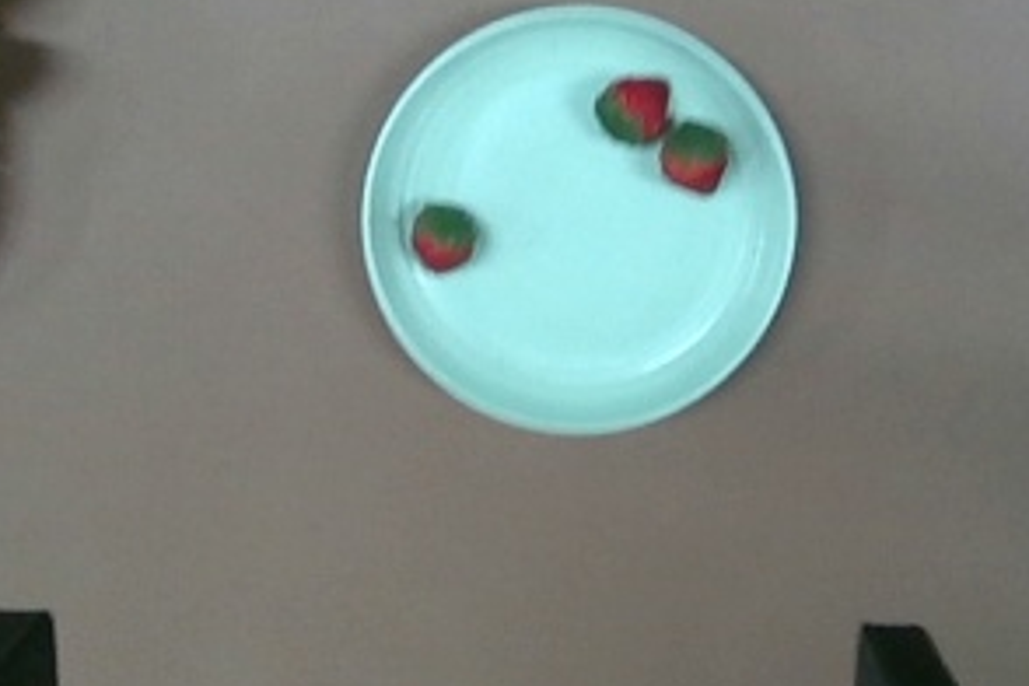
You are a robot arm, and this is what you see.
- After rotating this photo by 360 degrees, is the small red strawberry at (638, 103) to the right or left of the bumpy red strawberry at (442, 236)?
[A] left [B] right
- B
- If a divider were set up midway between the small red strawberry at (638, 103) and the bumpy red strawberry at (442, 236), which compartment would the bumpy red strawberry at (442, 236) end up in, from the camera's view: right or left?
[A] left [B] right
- A
